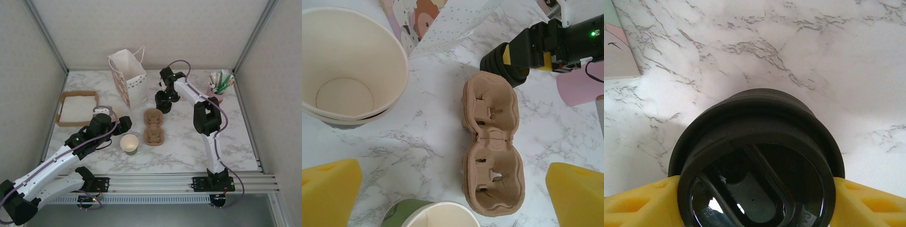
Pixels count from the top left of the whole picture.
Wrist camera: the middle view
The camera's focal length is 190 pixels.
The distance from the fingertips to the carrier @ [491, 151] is 199 mm.
